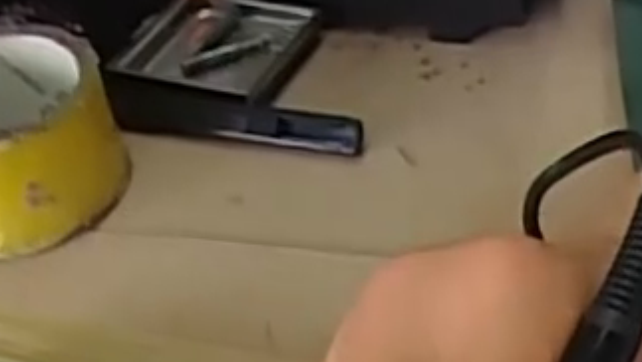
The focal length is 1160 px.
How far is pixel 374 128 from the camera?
455mm

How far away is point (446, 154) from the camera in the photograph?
44.9 centimetres

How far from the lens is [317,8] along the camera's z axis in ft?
1.68

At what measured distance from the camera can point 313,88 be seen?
18.71 inches

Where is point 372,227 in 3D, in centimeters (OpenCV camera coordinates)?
(1.8, 1.7, 41.4)

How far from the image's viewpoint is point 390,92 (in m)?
0.48

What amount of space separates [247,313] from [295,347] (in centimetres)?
2.2

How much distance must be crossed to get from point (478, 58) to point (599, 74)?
0.05 m

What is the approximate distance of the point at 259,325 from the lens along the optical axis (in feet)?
1.25

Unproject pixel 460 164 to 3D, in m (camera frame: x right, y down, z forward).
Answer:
(0.054, -0.007, 0.447)

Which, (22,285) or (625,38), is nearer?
(22,285)

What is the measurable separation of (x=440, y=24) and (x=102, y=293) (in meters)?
0.20

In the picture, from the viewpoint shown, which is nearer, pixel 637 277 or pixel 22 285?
pixel 637 277

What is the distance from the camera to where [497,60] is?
0.49m

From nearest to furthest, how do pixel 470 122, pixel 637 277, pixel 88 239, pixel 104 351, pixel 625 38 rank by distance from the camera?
pixel 637 277, pixel 104 351, pixel 88 239, pixel 470 122, pixel 625 38

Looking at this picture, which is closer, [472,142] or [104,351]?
[104,351]

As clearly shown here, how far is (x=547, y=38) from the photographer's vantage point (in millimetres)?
485

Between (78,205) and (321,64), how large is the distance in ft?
0.43

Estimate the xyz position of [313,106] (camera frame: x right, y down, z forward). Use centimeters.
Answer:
(-0.3, -2.9, 45.6)

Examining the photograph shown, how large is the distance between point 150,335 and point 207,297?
24 millimetres

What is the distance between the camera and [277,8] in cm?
51.8

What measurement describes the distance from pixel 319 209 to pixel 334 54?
0.354ft

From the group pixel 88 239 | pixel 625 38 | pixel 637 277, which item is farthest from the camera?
pixel 625 38
